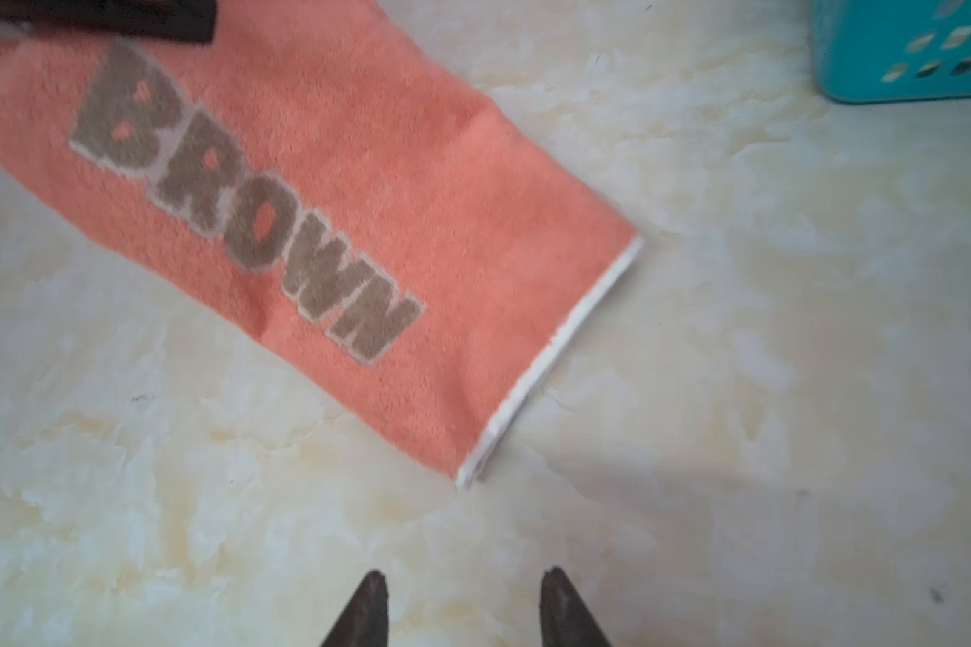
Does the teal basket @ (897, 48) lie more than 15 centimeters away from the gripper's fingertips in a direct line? Yes.
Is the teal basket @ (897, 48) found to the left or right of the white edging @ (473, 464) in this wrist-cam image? Right.
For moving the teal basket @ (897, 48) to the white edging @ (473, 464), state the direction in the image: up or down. Down.
